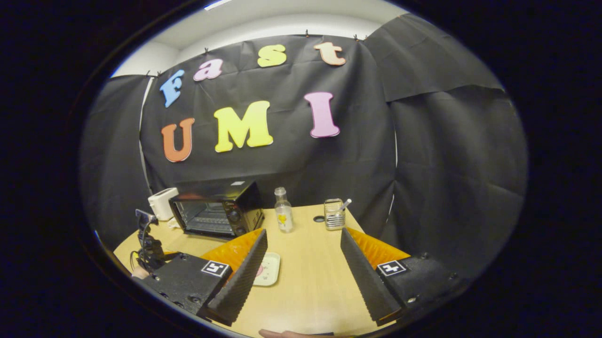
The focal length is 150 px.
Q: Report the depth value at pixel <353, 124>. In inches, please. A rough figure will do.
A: 30 inches
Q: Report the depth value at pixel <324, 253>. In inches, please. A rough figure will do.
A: 15 inches
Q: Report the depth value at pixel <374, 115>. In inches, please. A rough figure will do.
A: 29 inches
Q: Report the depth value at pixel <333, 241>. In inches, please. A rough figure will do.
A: 17 inches
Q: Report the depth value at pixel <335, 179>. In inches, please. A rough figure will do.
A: 32 inches
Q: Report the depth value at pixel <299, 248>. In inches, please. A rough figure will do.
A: 17 inches
